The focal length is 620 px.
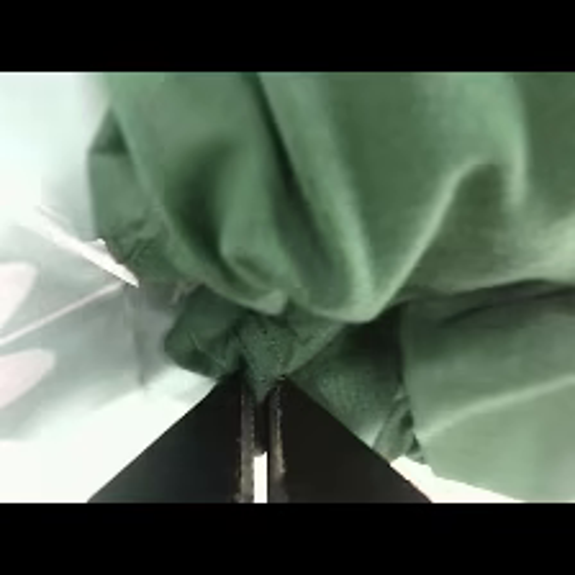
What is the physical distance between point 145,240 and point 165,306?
0.073 ft

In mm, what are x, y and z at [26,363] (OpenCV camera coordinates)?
(-49, 13, 125)

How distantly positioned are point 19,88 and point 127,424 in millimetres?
91

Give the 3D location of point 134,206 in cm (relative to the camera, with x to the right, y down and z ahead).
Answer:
(-2.6, -1.7, 11.8)

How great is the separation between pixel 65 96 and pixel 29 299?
1.53 inches

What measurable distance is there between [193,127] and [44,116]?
0.082 feet

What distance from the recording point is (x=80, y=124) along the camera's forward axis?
109mm

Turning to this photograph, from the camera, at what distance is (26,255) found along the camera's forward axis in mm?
114

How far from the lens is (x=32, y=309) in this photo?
0.394 feet

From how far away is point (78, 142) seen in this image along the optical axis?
11.1cm

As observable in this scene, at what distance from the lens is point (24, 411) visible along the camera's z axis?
13.1 centimetres

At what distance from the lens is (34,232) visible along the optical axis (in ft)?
0.369

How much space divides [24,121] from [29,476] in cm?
8.2

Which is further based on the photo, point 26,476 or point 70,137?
point 26,476

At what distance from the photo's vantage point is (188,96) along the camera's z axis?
102 mm

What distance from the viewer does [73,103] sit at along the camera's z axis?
0.107m

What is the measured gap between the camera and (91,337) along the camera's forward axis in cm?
13.5

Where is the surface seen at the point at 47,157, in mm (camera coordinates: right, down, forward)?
(-38, -24, 108)

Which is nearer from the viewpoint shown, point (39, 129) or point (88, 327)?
point (39, 129)

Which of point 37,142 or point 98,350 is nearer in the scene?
point 37,142
